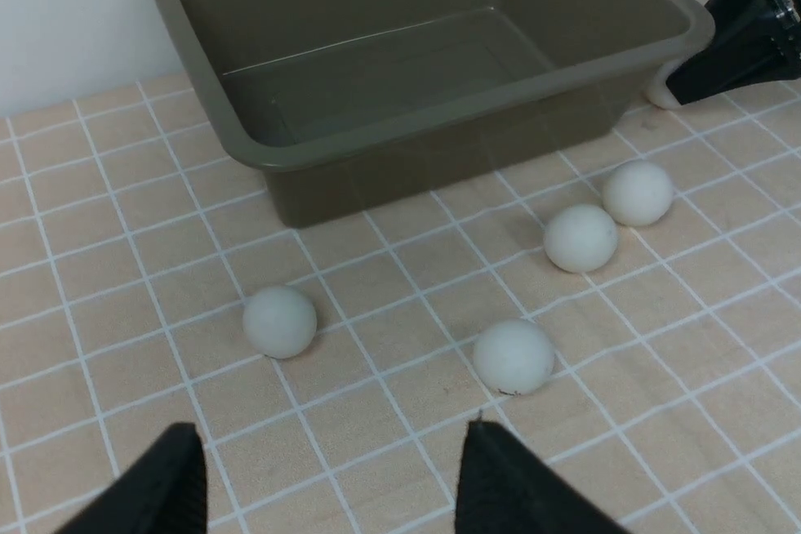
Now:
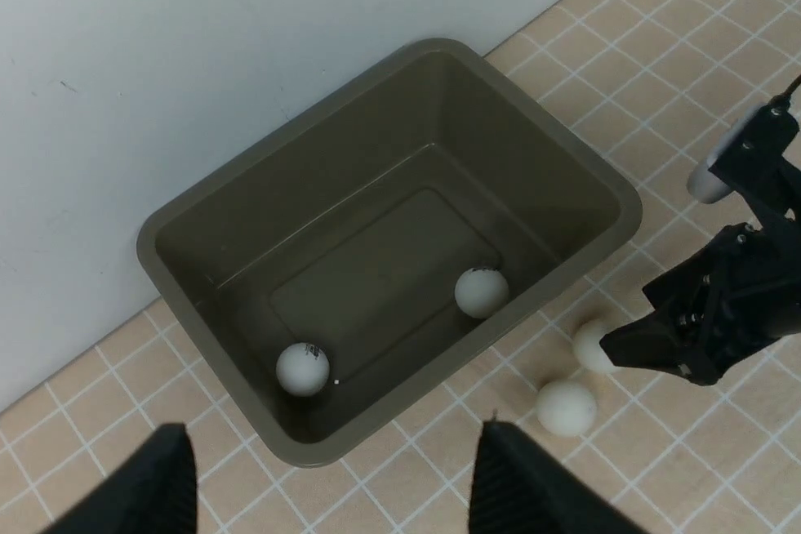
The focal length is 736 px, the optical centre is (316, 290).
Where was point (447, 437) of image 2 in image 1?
[431, 252]
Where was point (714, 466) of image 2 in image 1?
[746, 344]
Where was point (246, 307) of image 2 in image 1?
[246, 97]
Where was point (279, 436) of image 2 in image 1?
[239, 132]
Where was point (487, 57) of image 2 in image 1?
out of view
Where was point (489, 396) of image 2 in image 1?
[491, 226]
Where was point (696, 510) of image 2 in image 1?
[715, 381]
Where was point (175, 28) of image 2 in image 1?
out of view
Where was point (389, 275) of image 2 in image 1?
[410, 102]
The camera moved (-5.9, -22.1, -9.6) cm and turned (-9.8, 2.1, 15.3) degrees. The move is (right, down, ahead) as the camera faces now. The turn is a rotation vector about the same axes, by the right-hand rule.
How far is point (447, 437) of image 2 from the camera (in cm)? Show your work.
Same point in image 1: (431, 252)
Lens distortion: small
Without the rotation = (431, 252) rotated by (9.8, -2.1, -15.3) degrees = (375, 99)
Shift in y = 99 - 437 = -338 px
Pixels from centre = 99 - 290 = -191 px
Depth = (focal length * move down - pixels from centre * move ahead) / shift = (736 * (-22.1) - (-191) * (-9.6)) / (-338) = (-16265.6 - 1833.6) / (-338) = -18099.2 / (-338) = 53.5 cm
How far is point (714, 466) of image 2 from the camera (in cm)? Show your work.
Same point in image 1: (746, 344)
Lens distortion: small
Without the rotation = (746, 344) rotated by (9.8, -2.1, -15.3) degrees = (699, 108)
Shift in y = 108 - 466 = -358 px
Pixels from centre = 108 - 290 = -182 px
Depth = (focal length * move down - pixels from centre * move ahead) / shift = (736 * (-22.1) - (-182) * (-9.6)) / (-358) = (-16265.6 - 1747.2) / (-358) = -18012.8 / (-358) = 50.3 cm
